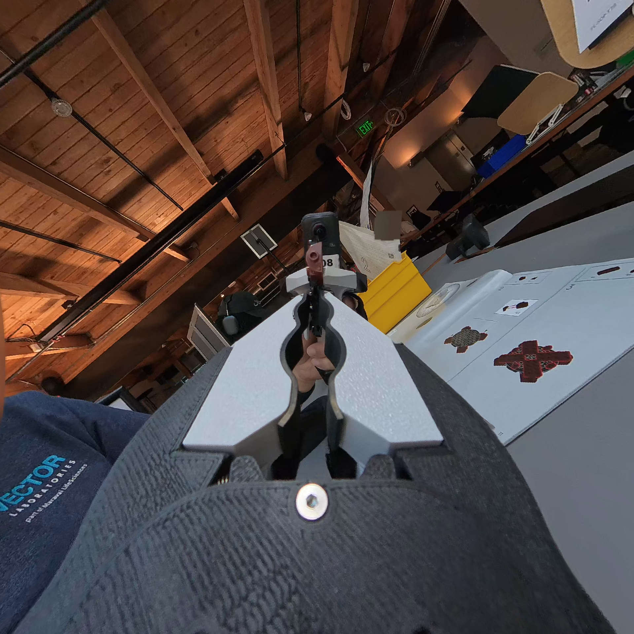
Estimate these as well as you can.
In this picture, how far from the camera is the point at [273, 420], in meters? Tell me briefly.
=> Close to 0.07 meters.
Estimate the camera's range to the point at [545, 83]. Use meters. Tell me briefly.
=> About 1.42 meters.
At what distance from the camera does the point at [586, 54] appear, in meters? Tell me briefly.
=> Roughly 0.24 meters from the viewpoint.
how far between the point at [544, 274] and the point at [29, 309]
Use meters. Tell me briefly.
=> Close to 5.30 meters.
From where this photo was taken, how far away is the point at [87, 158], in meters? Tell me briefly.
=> 2.62 meters or so.
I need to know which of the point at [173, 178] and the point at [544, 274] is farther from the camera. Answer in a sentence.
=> That would be the point at [173, 178].
